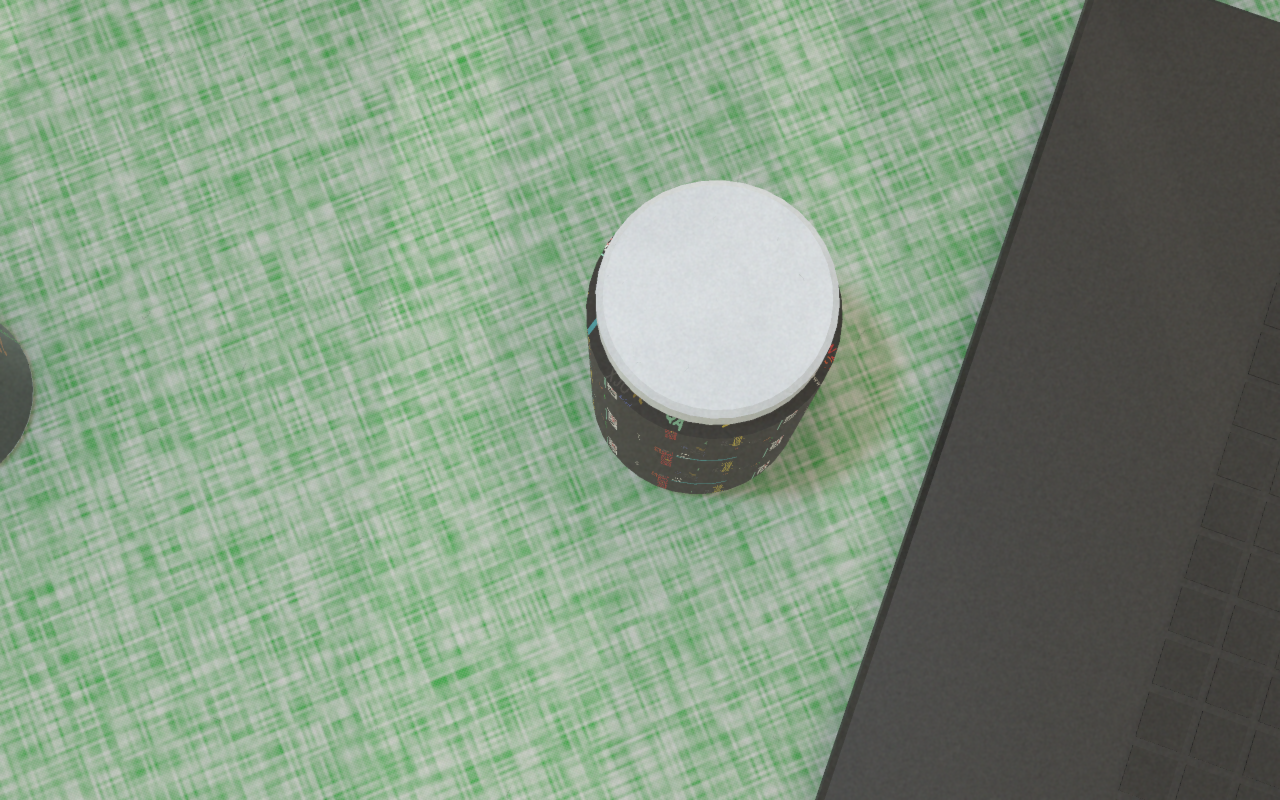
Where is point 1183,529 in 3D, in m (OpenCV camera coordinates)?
(0.188, 0.045, 0.663)

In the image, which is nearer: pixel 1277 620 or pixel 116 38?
pixel 1277 620

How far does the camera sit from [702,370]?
1.732 feet

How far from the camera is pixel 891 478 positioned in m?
0.678

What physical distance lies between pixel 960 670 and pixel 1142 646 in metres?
0.063

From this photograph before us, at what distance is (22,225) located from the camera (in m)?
0.690

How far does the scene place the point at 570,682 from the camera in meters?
0.664

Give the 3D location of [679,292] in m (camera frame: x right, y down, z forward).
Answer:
(0.011, -0.030, 0.532)

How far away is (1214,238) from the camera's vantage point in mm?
681

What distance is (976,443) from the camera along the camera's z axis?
2.191ft

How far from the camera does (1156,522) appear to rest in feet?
2.178

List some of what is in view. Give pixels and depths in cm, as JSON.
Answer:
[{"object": "jar", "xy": [709, 334], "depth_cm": 53.0}]

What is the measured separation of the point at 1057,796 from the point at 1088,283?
178 mm

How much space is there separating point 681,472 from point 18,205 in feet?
0.868

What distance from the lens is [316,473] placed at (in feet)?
2.216

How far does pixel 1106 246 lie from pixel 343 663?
30.5 centimetres
